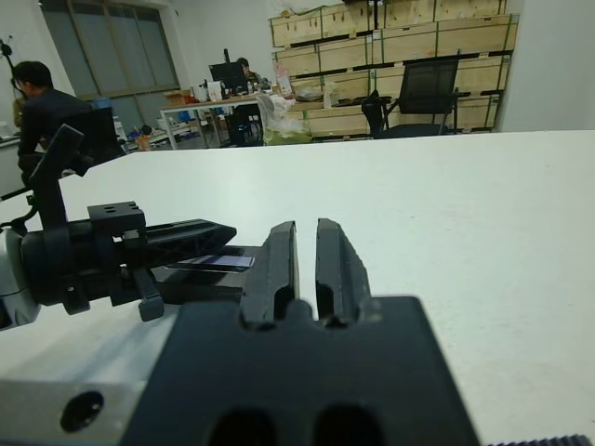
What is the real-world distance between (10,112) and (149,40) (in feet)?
8.061

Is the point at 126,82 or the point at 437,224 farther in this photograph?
the point at 126,82

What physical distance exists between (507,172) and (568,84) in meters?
2.218

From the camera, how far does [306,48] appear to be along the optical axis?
270.3 cm

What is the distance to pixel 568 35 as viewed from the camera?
5.505 ft

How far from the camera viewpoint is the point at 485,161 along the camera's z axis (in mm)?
439

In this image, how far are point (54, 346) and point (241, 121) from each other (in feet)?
13.301

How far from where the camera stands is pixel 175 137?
13.660 ft

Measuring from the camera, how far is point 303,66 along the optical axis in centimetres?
279.9

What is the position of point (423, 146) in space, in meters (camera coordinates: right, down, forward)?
(0.232, -0.184, 0.550)

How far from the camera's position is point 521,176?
37.3 cm

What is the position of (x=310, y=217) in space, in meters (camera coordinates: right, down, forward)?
(0.003, -0.026, 0.343)

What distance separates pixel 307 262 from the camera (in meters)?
0.260

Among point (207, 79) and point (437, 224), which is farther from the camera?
point (207, 79)

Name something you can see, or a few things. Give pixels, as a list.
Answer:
- seated person (43, 106)

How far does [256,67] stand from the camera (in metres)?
3.861

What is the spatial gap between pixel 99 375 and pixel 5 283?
0.077 meters

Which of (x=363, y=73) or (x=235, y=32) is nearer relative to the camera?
(x=363, y=73)
